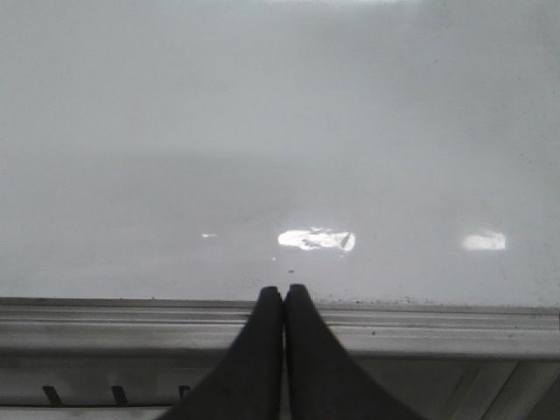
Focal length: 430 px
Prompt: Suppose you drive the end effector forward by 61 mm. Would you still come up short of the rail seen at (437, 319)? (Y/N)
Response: N

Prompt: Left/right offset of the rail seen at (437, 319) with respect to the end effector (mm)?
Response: Right 60 mm

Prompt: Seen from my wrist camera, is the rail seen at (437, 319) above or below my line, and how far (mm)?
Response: Down 32 mm

